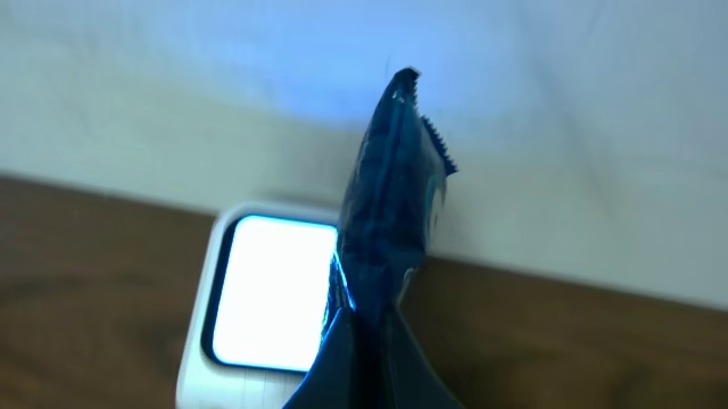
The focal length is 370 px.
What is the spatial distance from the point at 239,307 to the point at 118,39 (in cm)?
14.6

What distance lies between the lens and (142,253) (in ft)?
0.913

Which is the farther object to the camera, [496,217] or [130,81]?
[496,217]

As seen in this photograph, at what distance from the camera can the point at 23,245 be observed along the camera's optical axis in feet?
0.876

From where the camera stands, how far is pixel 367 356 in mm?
70

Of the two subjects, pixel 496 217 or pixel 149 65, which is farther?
pixel 496 217

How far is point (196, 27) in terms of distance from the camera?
0.169 metres

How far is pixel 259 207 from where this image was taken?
214mm

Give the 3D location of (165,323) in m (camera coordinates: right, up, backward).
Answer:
(-0.134, -0.082, -0.251)

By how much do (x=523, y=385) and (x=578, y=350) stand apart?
0.200 ft

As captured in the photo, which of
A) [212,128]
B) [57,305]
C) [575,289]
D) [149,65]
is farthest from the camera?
[575,289]

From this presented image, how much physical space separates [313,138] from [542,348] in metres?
0.236

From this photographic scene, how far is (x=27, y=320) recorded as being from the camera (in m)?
0.238

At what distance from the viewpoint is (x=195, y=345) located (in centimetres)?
17.7

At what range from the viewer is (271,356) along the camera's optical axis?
17.7 cm

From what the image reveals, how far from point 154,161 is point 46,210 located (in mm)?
117

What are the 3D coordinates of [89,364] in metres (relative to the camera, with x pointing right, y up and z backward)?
(-0.170, -0.101, -0.229)
